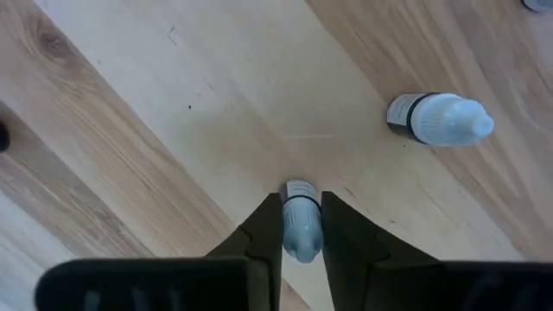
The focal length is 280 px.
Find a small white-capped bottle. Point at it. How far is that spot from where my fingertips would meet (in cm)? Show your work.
Where the fingertips would meet: at (304, 207), depth ≈ 11.0 cm
Small white-capped bottle: at (442, 119), depth ≈ 8.4 cm
Forward = object depth - fingertip depth = 8.4 - 11.0 = -2.6 cm
Right of the fingertips ≈ 4.0 cm
Down from the fingertips ≈ -3.1 cm
Total distance = √(forward² + right² + down²) = √((-2.6)² + 4.0² + (-3.1)²) = 5.7 cm
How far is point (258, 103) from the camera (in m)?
0.123
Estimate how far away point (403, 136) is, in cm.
11.7
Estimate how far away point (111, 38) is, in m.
0.117
